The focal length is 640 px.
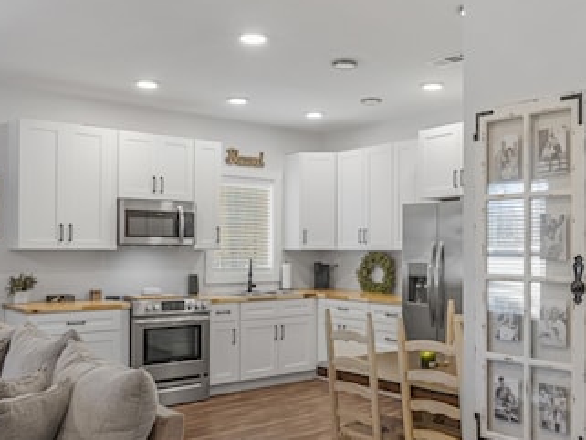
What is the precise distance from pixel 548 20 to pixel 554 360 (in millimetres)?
1142

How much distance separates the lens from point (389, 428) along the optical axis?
313cm

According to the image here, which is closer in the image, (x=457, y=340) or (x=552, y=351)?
(x=552, y=351)

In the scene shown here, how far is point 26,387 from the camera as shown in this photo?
7.63 feet

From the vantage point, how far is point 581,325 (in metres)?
2.00

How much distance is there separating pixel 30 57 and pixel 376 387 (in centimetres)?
352

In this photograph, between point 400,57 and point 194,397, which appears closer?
point 400,57

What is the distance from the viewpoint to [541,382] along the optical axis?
2.12 metres

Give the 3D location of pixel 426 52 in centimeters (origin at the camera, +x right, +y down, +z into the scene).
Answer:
(94, -117, 454)

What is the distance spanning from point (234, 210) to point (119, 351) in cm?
214

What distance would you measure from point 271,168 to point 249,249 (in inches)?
37.1

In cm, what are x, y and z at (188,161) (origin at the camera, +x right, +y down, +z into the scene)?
(-99, -55, 631)

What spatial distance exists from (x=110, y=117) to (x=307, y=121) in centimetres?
206

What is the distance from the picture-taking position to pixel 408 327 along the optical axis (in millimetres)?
5686

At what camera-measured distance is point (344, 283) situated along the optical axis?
23.8ft

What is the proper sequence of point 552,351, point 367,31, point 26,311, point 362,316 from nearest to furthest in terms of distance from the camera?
1. point 552,351
2. point 367,31
3. point 26,311
4. point 362,316

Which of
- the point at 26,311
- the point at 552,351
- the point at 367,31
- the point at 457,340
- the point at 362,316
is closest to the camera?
the point at 552,351

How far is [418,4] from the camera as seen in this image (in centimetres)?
368

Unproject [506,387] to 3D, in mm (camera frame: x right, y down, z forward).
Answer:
(759, 597, 2220)

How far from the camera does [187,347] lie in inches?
232

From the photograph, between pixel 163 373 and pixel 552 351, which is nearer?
pixel 552 351

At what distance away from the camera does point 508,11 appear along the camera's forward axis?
7.52ft

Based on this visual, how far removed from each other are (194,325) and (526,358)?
4.18m
